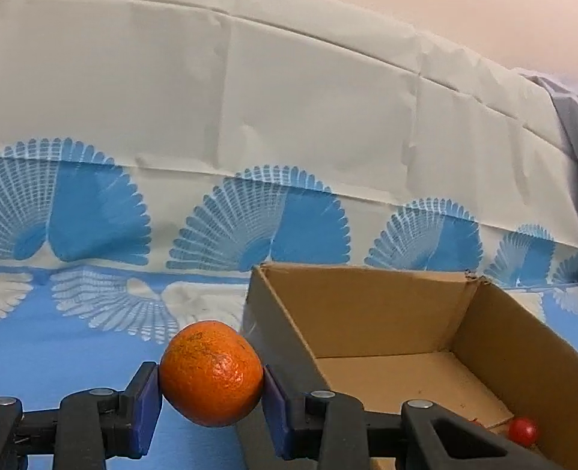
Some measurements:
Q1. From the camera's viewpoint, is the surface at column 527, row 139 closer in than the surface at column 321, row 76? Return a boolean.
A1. False

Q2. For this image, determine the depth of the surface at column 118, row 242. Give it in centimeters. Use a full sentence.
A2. Relative to the camera, the surface at column 118, row 242 sits at a depth of 53.0cm.

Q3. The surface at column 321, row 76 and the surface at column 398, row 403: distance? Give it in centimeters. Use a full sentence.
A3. From the surface at column 321, row 76 to the surface at column 398, row 403 it is 44.3cm.

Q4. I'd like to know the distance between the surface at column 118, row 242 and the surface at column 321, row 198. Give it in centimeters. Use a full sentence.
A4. The distance from the surface at column 118, row 242 to the surface at column 321, row 198 is 28.9cm.

